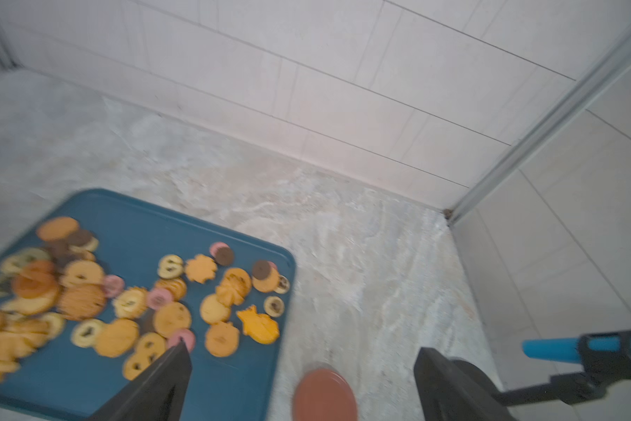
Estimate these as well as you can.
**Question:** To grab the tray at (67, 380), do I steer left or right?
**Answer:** left

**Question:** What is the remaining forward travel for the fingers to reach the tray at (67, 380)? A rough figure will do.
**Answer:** 0.10 metres

